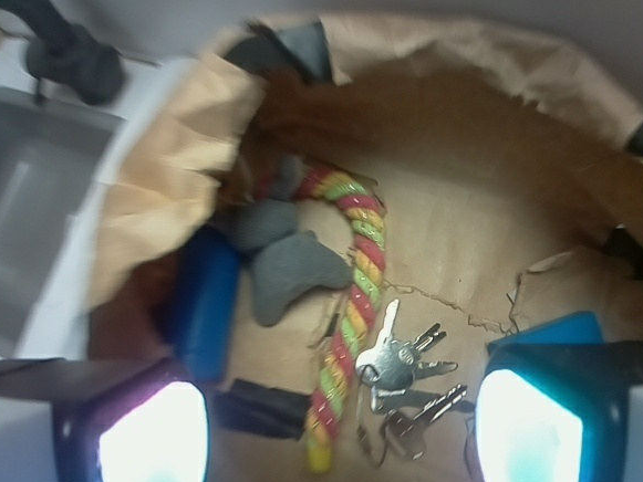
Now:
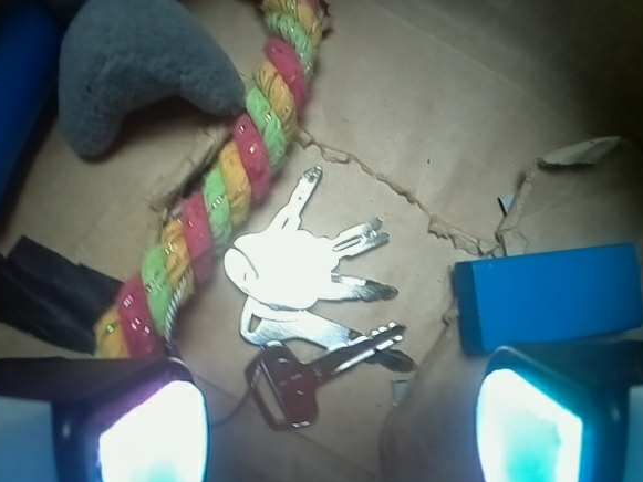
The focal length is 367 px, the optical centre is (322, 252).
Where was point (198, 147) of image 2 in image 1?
[329, 306]
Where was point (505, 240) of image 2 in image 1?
[516, 321]
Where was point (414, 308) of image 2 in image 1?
[469, 373]
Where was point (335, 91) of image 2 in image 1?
[395, 250]
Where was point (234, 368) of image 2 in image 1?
[373, 431]
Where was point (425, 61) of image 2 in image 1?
[445, 217]
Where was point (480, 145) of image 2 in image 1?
[489, 263]
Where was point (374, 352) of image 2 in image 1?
[451, 404]
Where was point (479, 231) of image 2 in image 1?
[499, 317]
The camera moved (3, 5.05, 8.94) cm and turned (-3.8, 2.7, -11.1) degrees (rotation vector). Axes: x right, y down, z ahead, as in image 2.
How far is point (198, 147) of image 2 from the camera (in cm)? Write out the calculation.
In image 1: (329, 306)
Lens distortion: small
With the camera's turn undone = (329, 306) rotated by (3.8, -2.7, 11.1) degrees = (304, 280)
Shift in y = 280 − 147 = 133 px
Pixels from centre = 280 − 252 = 28 px
Depth = (focal length × move down − pixels from centre × move ahead) ÷ shift = (367 × 5.05 − 28 × 8.94) ÷ 133 = (1853.35 − 250.32) ÷ 133 = 1603.03 ÷ 133 = 12.1 cm
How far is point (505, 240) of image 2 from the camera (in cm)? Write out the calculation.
In image 1: (516, 321)
Lens distortion: small
With the camera's turn undone = (516, 321) rotated by (3.8, -2.7, 11.1) degrees = (478, 328)
Shift in y = 328 − 240 = 88 px
Pixels from centre = 328 − 252 = 76 px
Depth = (focal length × move down − pixels from centre × move ahead) ÷ shift = (367 × 5.05 − 76 × 8.94) ÷ 88 = (1853.35 − 679.44) ÷ 88 = 1173.91 ÷ 88 = 13.3 cm
